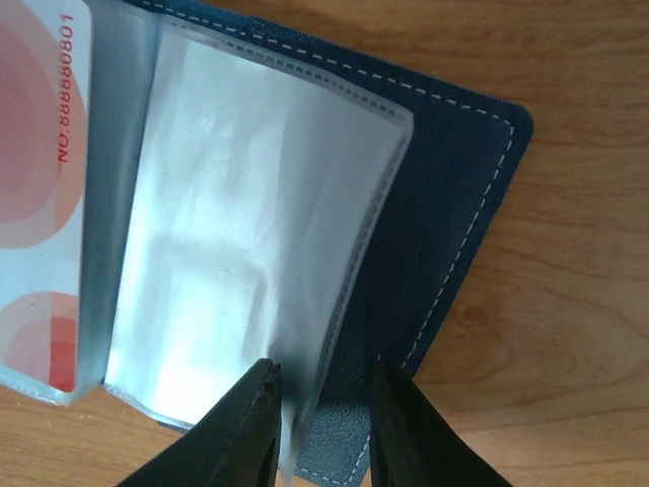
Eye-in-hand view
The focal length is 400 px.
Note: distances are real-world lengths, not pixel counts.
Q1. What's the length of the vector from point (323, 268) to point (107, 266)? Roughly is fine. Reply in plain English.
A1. Between point (323, 268) and point (107, 266), the distance is 2 in.

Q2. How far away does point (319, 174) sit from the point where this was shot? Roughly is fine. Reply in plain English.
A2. In this image, the depth of point (319, 174) is roughly 3 in.

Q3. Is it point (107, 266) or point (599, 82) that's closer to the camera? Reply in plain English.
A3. Point (107, 266) and point (599, 82) differ in depth, and the closer of them is point (599, 82).

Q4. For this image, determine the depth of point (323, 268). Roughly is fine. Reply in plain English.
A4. The distance from the camera to point (323, 268) is 3 in.

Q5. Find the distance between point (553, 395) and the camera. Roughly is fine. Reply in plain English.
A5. From the lens, point (553, 395) is about 4 in away.

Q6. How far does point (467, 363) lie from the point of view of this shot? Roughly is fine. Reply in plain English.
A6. Point (467, 363) is at a depth of 4 in.

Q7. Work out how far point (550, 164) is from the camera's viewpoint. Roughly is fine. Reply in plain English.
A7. From the look of it, point (550, 164) is 3 in from the camera.

